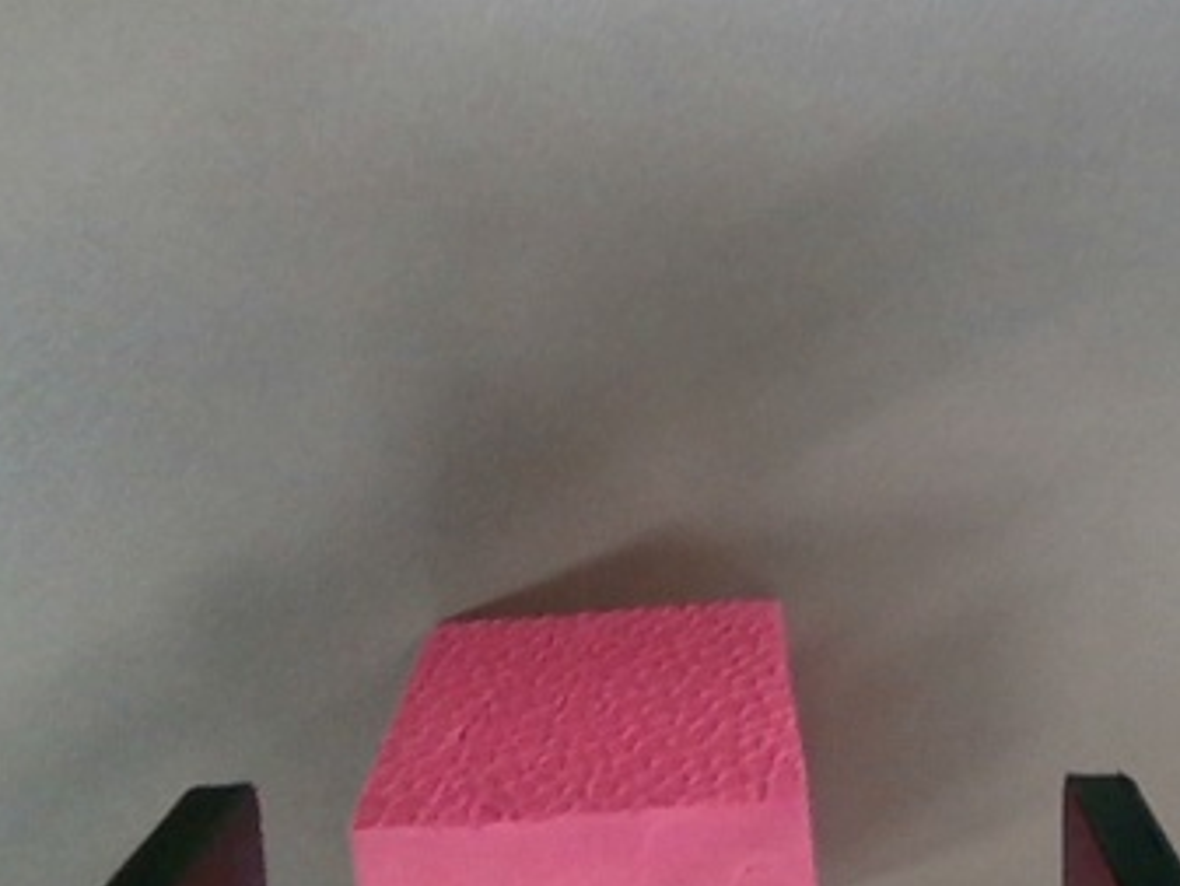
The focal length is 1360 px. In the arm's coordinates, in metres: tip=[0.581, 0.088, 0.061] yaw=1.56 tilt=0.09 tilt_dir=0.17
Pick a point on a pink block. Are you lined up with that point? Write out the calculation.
Pink block: at (586, 863)
Going straight down, the gripper lands at: (679, 584)
Error right in the picture ≈ -0.011 m
Error up in the picture ≈ -0.015 m
Picture right, in the arm's axes = (cos(yaw), sin(yaw)) = (cos(1.56), sin(1.56)) = (0.011, 1.000)
Picture up, in the arm's axes = (-sin(yaw), cos(yaw)) = (-1.000, 0.011)
Move = error right × picture right + error up × picture up = -0.011 × (0.011, 1.000) + (-0.015) × (-1.000, 0.011) = (0.015, -0.011) m
Goal = tip + move = (0.581, 0.088) + (0.015, -0.011) = (0.596, 0.077) m
Distance to move = √(0.015² + (-0.011)²) = 0.019 m
Lined up (within 0.02 m)? 0.019 < 0.02, so yes
